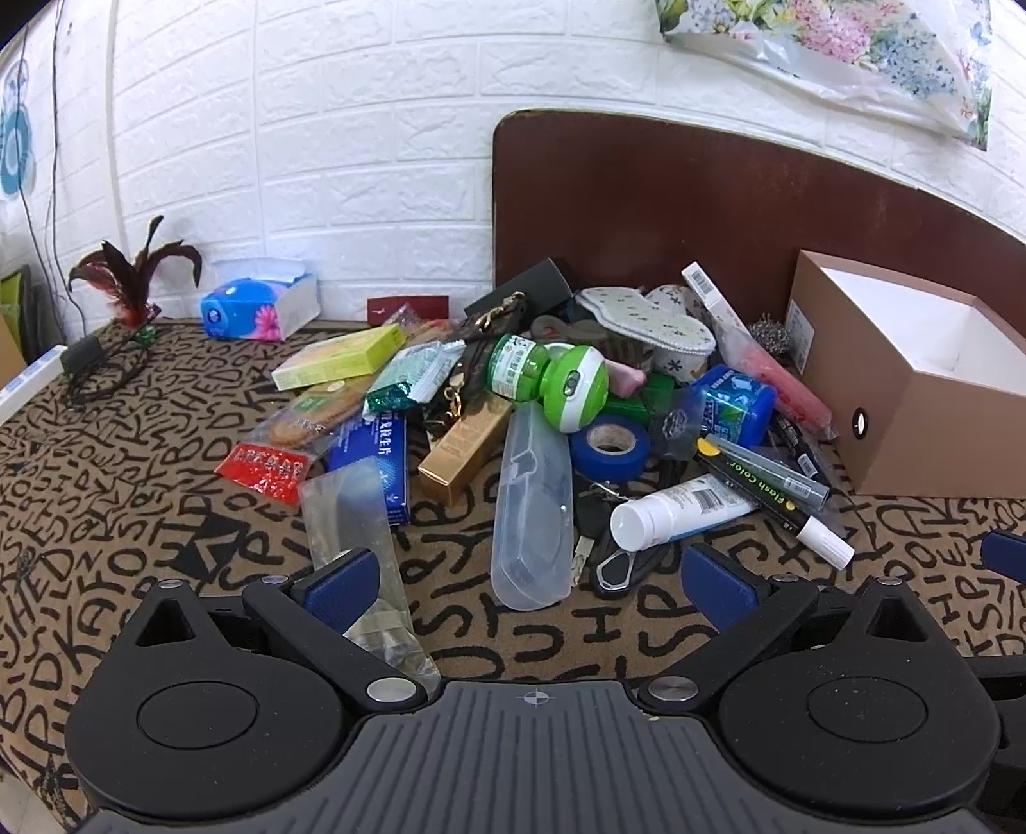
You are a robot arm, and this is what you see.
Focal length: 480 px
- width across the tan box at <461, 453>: 3cm.
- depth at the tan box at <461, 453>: 31cm.
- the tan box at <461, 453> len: 9cm.
